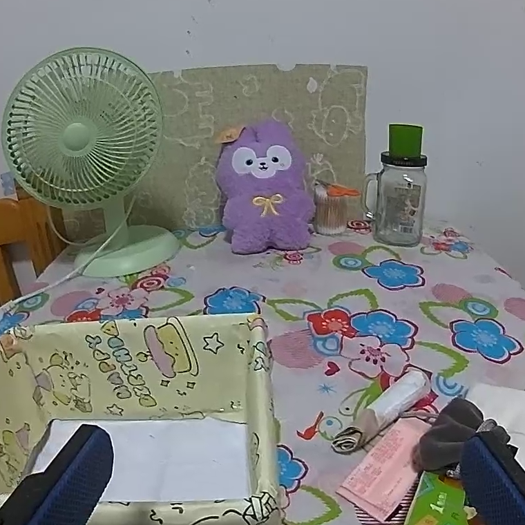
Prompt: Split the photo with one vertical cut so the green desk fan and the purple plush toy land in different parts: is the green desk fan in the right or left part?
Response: left

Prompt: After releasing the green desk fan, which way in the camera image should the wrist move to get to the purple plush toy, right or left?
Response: right

